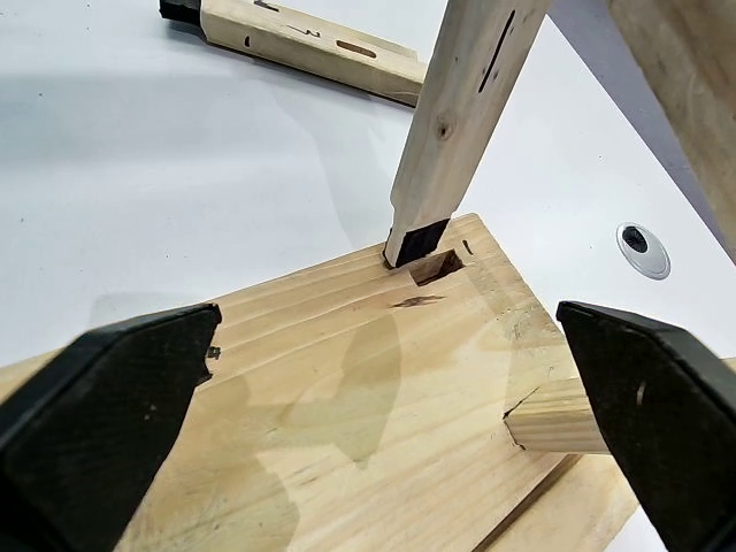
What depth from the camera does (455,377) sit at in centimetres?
16.6

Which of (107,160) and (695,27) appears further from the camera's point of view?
(107,160)

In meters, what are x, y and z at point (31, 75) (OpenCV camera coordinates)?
(-0.199, -0.123, 0.192)

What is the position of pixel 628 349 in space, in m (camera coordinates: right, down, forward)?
(0.050, 0.011, 0.071)

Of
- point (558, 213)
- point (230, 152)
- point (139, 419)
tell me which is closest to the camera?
point (139, 419)

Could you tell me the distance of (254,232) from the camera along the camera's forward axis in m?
0.195

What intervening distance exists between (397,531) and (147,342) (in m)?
0.112

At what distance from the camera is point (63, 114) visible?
18.9 cm

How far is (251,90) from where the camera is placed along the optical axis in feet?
0.789

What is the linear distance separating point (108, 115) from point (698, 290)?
0.464 metres

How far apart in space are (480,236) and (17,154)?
248 mm

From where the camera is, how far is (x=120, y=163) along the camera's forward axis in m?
0.187

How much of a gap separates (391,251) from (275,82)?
0.567 feet

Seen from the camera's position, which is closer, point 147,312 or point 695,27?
point 695,27

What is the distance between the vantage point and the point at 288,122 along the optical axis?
0.783 feet

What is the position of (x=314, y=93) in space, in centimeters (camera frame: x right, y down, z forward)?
(-5.1, -14.8, 25.9)

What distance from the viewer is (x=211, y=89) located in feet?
0.753

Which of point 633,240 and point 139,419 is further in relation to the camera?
point 633,240

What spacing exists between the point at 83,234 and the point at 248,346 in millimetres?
104

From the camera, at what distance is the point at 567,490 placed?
16.5 cm

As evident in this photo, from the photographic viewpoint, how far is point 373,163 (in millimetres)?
248

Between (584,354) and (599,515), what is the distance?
5.07 inches

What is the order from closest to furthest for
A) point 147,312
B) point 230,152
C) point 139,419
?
point 139,419 → point 147,312 → point 230,152
